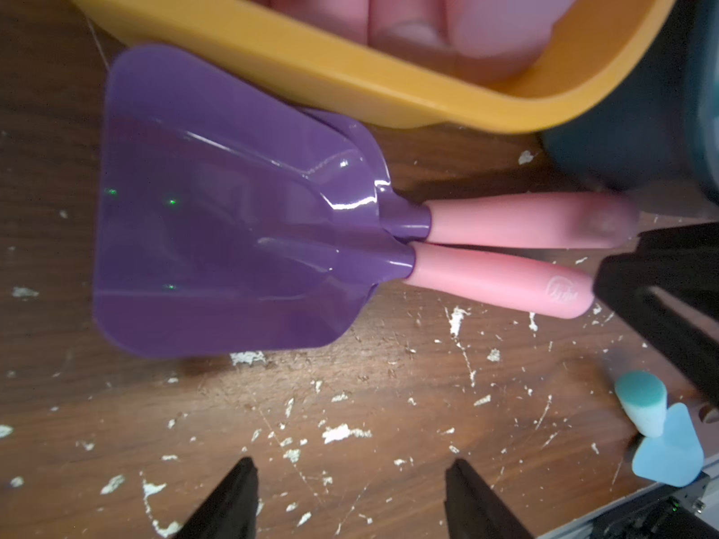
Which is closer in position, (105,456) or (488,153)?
(105,456)

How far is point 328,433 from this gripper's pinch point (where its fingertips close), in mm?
66

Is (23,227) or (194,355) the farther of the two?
(194,355)

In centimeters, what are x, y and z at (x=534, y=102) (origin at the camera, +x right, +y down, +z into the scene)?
(4.1, -3.6, 7.3)

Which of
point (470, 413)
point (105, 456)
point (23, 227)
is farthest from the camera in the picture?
point (470, 413)

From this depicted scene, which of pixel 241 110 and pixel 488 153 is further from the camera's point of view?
pixel 488 153

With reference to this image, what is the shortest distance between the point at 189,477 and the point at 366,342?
97 millimetres

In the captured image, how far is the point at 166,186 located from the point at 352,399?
0.394ft

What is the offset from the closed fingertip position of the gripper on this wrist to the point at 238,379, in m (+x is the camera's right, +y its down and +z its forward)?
(-0.049, -0.008, 0.033)

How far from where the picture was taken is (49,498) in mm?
109

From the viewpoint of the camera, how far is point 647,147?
0.114m

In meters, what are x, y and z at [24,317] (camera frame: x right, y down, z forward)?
(-0.111, 0.015, 0.095)

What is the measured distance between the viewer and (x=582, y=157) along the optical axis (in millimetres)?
141

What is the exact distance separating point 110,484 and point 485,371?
0.194m

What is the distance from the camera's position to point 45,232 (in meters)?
0.092

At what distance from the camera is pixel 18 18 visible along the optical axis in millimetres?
80

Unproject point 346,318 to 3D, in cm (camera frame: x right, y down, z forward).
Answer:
(-0.6, 2.0, 13.1)

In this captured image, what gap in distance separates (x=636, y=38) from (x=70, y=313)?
17.9cm

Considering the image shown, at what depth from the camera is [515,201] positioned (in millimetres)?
133

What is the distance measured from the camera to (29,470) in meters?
0.105

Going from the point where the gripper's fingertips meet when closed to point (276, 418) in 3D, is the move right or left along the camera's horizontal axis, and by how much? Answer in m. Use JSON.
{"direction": "left", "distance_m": 0.036}

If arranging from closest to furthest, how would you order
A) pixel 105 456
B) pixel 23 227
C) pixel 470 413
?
pixel 23 227, pixel 105 456, pixel 470 413

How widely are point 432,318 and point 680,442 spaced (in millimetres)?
321

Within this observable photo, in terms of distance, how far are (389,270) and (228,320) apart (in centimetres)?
6.6

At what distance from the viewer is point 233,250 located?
0.111 metres

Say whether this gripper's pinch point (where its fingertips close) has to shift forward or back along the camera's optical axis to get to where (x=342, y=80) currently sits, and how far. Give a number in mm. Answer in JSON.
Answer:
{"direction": "back", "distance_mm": 33}

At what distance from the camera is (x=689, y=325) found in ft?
0.346
